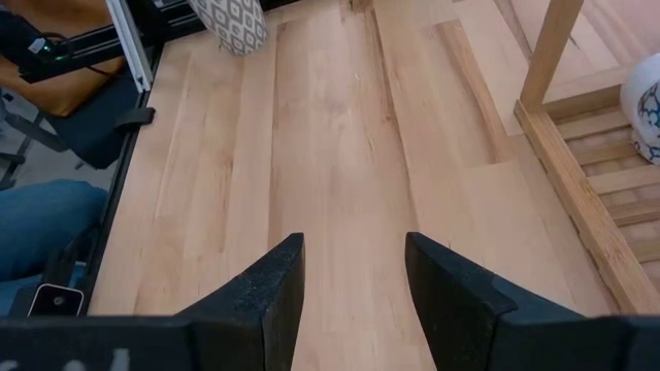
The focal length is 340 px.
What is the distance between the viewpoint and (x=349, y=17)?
0.46 m

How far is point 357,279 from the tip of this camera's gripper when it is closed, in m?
0.17

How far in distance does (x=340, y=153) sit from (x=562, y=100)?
194 millimetres

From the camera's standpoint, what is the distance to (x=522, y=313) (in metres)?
0.06

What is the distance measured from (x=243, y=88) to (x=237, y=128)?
0.07 meters

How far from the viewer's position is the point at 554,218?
25.2cm

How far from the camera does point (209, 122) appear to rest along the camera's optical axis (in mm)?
419

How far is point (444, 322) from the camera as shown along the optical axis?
0.08m

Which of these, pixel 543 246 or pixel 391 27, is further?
pixel 391 27

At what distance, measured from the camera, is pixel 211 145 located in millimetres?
394

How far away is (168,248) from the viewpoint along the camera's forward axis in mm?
335

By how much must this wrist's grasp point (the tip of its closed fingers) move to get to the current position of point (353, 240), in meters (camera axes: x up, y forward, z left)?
(-0.027, 0.178, -0.012)

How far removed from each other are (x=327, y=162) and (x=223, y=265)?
0.14 meters

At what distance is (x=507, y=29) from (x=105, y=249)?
498 mm

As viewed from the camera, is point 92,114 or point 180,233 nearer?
point 180,233

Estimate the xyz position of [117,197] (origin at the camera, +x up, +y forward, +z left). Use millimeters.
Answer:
(-12, 392, 246)

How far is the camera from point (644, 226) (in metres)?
0.23

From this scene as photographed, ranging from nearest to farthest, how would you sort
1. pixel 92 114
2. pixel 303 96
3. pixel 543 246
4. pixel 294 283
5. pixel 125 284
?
pixel 294 283, pixel 543 246, pixel 125 284, pixel 303 96, pixel 92 114

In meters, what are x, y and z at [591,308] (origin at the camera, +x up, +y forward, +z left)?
(-0.080, 0.217, -0.173)

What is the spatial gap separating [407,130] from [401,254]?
0.414 ft

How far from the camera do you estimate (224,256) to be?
1.037 feet

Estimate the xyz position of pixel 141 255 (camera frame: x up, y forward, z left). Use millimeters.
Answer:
(-69, 338, 187)

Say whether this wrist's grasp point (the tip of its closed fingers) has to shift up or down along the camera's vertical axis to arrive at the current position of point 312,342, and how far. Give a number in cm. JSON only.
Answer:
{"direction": "down", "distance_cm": 9.9}

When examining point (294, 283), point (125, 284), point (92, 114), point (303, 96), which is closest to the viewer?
point (294, 283)

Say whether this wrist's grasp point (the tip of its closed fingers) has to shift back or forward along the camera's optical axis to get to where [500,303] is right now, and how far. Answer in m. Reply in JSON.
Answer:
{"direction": "back", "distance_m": 0.047}

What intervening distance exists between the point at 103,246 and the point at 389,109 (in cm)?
33.7
